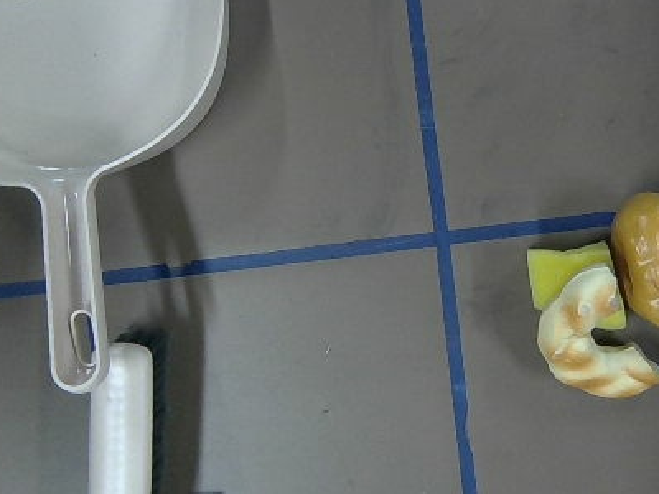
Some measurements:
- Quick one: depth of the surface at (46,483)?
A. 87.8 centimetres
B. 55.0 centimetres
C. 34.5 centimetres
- B
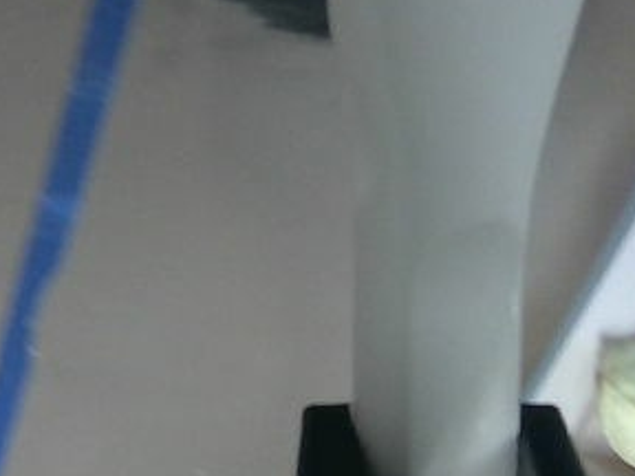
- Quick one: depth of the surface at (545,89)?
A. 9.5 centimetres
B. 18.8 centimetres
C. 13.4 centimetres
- C
